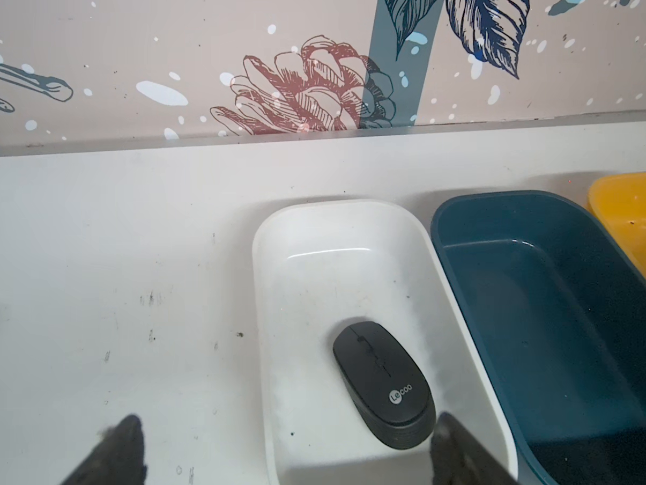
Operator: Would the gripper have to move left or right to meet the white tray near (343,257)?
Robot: right
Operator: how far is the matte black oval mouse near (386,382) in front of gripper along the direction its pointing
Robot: roughly 14.0 cm
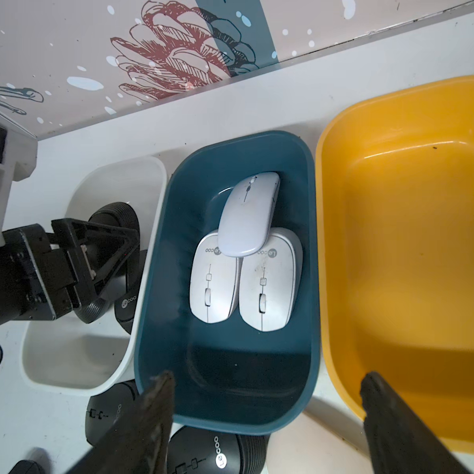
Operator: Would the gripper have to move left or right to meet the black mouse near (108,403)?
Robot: left
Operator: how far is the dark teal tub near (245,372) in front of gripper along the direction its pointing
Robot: roughly 11.3 cm
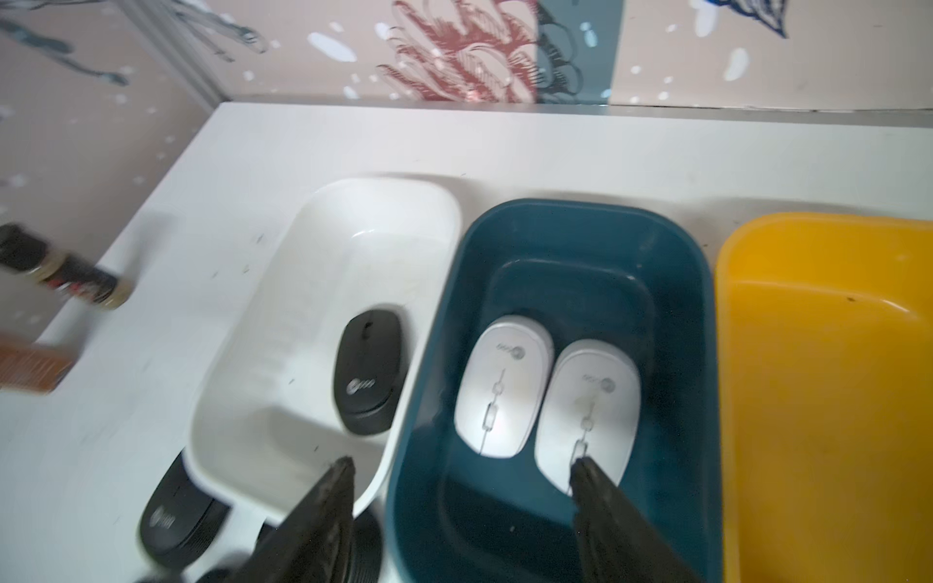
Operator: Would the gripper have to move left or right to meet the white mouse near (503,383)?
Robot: right
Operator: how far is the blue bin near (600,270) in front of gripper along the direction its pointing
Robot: roughly 19.3 cm
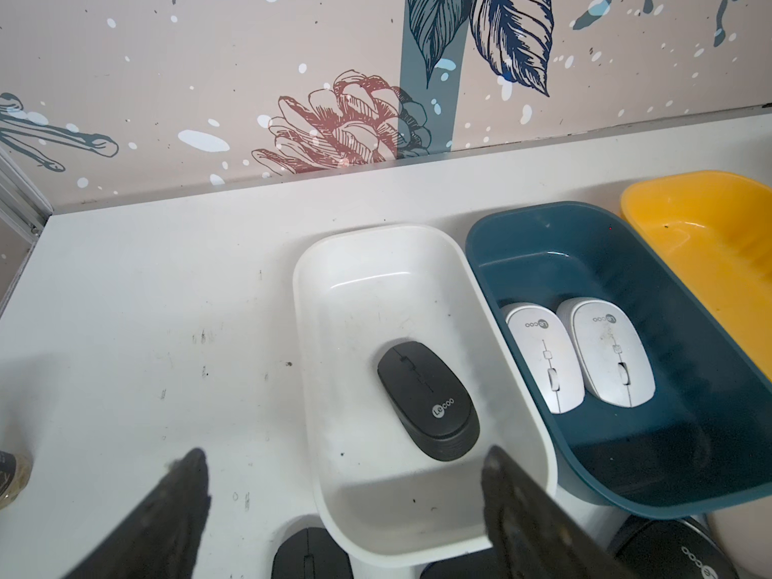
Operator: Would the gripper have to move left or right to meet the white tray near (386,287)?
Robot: right
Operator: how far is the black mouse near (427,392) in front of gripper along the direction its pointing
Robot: roughly 14.7 cm
